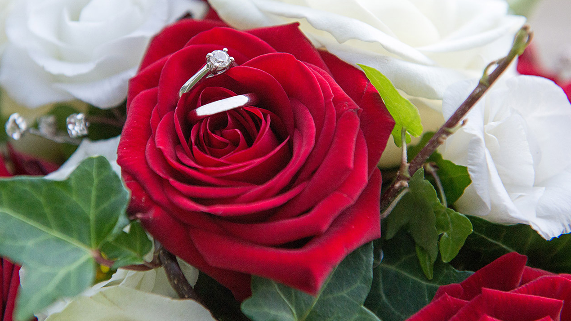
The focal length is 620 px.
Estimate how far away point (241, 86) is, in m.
0.173
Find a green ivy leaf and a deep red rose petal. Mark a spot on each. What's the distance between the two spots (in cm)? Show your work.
Green ivy leaf: pixel (45, 225), depth ≈ 15.2 cm
Deep red rose petal: pixel (299, 260), depth ≈ 14.0 cm
Gap across the image ≈ 6.2 cm
Depth gap = 15.2 − 14.0 = 1.2 cm
Straight-line distance = √(gap across the image² + depth gap²) = √(6.2² + 1.2²) = 6.3 cm
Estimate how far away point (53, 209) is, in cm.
15.3
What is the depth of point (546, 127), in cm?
18.5
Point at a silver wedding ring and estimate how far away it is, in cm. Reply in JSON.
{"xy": [222, 106], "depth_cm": 15.8}
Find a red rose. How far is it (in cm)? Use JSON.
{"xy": [254, 156], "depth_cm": 15.7}
